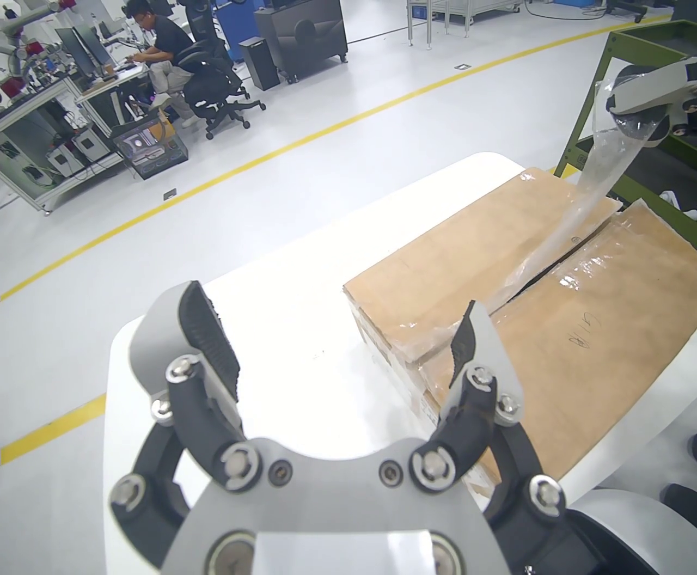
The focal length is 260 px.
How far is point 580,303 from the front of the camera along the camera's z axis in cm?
22.8

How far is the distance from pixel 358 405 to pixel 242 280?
0.354 m

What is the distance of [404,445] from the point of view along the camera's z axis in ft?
0.208

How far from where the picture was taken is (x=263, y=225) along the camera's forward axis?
165.5cm

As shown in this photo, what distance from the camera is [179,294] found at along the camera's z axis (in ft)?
0.320

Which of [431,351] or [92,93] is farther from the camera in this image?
[92,93]

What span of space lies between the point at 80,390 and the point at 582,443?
1.903 meters

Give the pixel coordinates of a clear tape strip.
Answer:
[589, 194]

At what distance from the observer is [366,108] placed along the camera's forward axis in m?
2.248

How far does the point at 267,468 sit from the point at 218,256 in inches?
67.19

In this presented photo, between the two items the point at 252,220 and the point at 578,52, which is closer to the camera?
the point at 252,220

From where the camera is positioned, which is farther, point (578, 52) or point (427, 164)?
point (578, 52)

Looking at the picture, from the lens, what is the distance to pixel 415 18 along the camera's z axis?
3.377 m

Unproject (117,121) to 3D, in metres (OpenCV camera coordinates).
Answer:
(-2.048, -1.573, 2.244)

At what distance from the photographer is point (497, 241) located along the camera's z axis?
288 millimetres

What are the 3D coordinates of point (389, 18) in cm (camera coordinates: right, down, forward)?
(77.4, -413.9, 368.2)

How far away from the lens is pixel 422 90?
7.324 ft

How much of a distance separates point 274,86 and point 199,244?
2611mm
